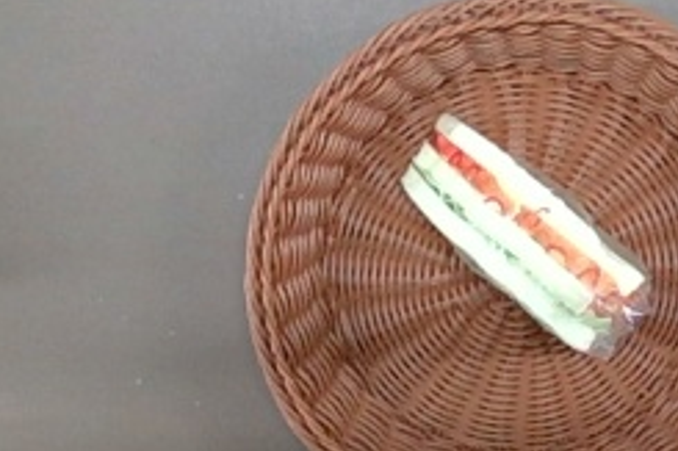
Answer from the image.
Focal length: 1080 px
- Looking at the sandwich at pixel (524, 236), how wide is it? Report lengths in inches.
- about 2in
- Compare the depth of the sandwich at pixel (524, 236) and the round reddish-brown wicker basket at pixel (363, 366). Which is farther?
- the round reddish-brown wicker basket
